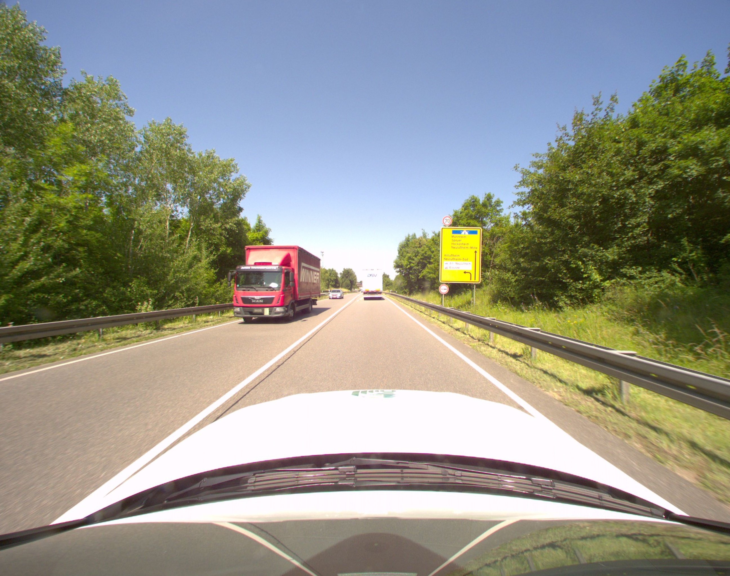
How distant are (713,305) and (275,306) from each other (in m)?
13.8

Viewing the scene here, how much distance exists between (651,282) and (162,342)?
616 inches

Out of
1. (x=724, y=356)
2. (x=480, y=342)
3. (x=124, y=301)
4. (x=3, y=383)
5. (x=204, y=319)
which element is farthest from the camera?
(x=204, y=319)

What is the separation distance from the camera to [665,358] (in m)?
5.18

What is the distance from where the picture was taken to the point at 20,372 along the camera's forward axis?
502cm

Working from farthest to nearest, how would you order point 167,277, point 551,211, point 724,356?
point 167,277, point 551,211, point 724,356

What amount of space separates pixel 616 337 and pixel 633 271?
3.09 meters

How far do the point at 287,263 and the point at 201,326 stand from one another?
4.54 meters

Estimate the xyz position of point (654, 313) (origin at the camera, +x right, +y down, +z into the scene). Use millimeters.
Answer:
(7822, 727, 7524)

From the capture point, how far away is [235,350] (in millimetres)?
6751

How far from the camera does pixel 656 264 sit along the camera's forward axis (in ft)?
29.3

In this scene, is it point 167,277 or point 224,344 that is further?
point 167,277

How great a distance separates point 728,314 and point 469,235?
39.4 ft

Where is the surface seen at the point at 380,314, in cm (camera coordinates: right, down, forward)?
(62, 162, 1592)

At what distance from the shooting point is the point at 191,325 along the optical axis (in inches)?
427

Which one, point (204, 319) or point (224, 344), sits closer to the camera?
point (224, 344)

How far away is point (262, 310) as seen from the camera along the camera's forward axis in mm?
12787

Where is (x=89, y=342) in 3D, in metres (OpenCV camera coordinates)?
(-7.40, 1.45, 7.21)

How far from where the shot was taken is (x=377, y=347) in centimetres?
693

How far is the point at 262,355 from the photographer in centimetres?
616

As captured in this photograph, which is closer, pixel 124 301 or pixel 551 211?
pixel 551 211

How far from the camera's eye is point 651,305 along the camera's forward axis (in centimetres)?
742

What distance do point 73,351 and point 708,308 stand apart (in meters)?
14.8
